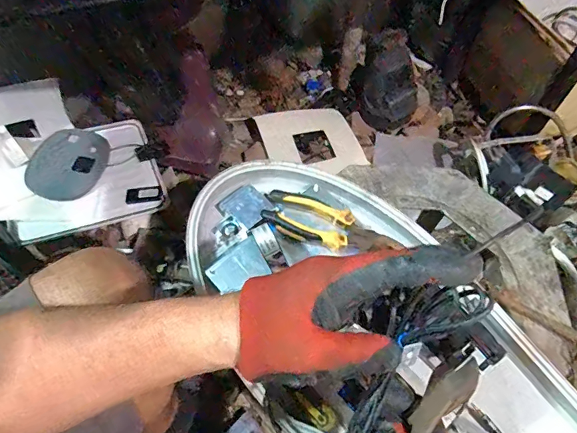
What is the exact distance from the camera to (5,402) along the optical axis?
0.27 metres

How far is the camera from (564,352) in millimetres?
522

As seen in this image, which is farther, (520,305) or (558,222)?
(558,222)

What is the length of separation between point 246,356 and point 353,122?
0.99 metres

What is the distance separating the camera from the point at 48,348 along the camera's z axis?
282 millimetres

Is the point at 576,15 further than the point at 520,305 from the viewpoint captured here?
Yes

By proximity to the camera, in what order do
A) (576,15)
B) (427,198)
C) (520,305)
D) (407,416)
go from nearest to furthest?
(407,416) → (520,305) → (427,198) → (576,15)

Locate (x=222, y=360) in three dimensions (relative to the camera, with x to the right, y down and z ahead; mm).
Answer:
(-44, 96, 281)

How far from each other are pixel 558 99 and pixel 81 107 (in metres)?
1.14

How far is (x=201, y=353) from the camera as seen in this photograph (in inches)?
11.07

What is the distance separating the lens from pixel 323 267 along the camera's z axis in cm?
27.1

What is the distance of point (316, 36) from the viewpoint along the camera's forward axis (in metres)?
1.23

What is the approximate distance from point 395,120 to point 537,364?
76.9cm

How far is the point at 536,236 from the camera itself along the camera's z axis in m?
0.59

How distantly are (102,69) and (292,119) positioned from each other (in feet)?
1.56

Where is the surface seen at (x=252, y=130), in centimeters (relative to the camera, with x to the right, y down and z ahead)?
(-9.8, -23.2, 113.9)

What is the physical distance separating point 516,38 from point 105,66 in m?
1.06

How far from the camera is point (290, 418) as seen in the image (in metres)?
0.44

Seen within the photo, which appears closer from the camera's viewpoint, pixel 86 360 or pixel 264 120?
pixel 86 360

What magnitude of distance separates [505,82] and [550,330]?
880mm

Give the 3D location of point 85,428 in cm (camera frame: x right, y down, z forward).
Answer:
(-19.4, 20.2, 40.4)

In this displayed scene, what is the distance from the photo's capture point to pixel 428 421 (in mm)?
314

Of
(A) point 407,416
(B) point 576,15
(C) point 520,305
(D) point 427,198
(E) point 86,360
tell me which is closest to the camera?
(E) point 86,360
